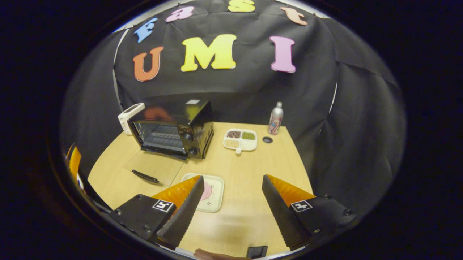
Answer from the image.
The white plate at <246, 144> is approximately 16.2 cm in width.
